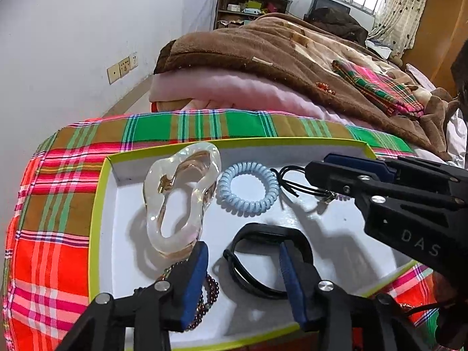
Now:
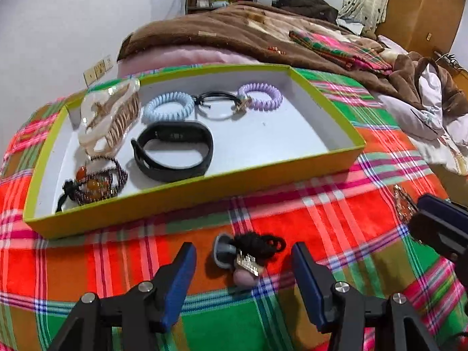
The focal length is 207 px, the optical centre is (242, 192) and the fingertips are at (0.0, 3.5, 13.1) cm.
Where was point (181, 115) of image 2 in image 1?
[268, 203]
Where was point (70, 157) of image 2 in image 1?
[122, 234]
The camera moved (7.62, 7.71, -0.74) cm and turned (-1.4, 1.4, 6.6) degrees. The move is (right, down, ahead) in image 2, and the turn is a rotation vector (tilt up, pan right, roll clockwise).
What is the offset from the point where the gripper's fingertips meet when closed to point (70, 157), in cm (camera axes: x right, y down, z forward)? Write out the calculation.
In image 1: (122, 234)
Lens distortion: too large to triangulate
Estimated depth ~ 15.1 cm
Right of the camera ~ -17.1 cm
Down from the camera ~ -3.5 cm
Offset = (right, down, depth) - fingertips = (-17.1, -3.5, 15.1) - (0.0, 3.5, 13.1) = (-17.1, -7.0, 2.0) cm
If I closed now, would that point be between the fingertips? no
